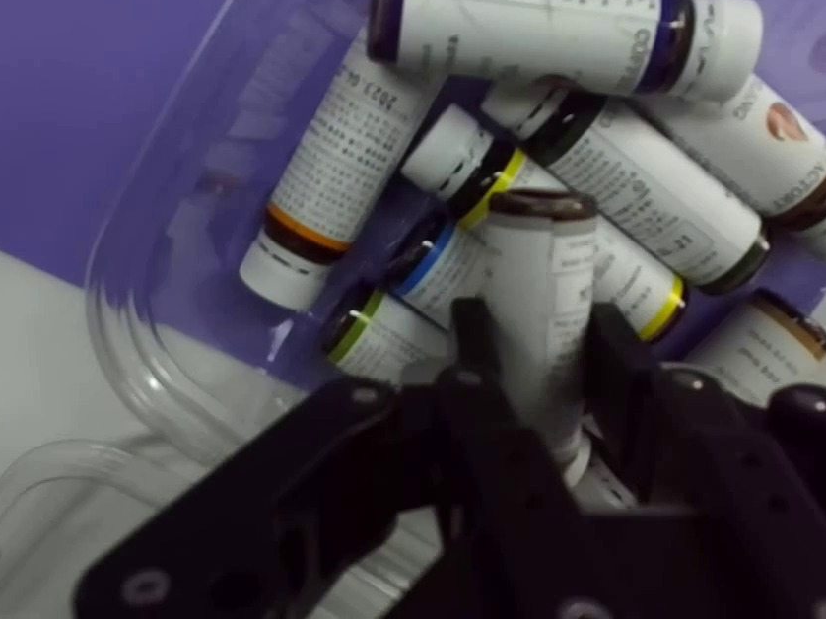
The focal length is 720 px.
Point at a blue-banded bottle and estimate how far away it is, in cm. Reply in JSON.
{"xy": [553, 23], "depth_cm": 14.1}
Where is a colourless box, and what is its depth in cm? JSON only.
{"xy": [113, 332], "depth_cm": 20.7}
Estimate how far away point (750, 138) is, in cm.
17.0
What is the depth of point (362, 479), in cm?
11.7
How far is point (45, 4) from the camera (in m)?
0.19
